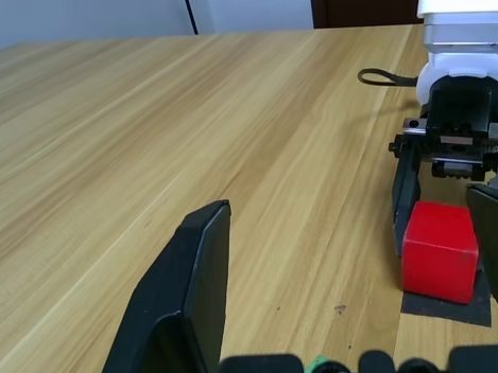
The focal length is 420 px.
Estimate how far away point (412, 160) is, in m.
0.27
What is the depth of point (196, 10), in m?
1.71
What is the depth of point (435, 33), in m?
0.24
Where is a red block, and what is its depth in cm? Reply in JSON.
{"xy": [440, 256], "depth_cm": 22.6}
